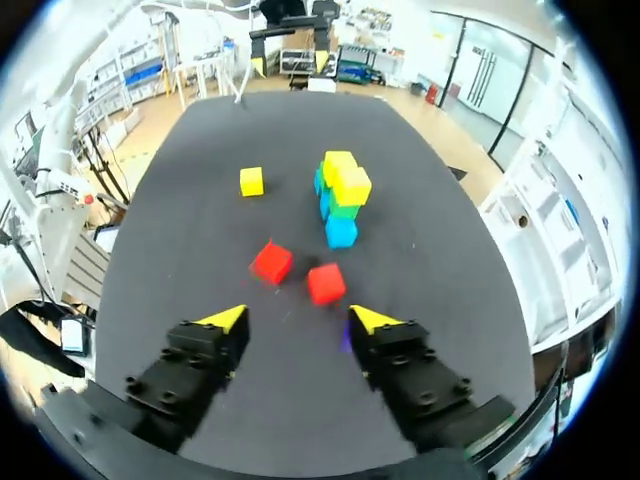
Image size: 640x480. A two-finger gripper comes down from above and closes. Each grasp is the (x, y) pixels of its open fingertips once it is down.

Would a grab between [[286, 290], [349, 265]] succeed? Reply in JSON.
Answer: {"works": true}

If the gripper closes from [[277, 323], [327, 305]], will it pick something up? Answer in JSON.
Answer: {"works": false, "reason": "finger_hits_object"}

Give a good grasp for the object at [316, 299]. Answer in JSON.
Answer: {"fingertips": [[300, 293], [346, 282]]}

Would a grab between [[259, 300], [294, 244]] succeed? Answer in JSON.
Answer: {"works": true}

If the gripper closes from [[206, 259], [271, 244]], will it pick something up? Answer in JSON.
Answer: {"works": false, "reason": "slips"}

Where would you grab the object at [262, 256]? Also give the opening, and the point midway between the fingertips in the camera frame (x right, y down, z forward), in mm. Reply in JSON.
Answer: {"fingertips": [[238, 277], [307, 256]], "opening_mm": 81, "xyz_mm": [-37, 38, 230]}

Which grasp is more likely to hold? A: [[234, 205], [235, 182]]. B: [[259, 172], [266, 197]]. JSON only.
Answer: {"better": "B", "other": "slips"}

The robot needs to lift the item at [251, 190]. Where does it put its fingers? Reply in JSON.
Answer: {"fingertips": [[235, 187], [269, 183]]}

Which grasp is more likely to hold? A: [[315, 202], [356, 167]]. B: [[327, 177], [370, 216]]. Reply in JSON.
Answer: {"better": "A", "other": "finger_hits_object"}

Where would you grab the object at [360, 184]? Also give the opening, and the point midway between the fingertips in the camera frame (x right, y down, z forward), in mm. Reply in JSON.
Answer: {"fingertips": [[320, 166], [361, 213]], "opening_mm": 86, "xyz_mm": [37, -52, 237]}

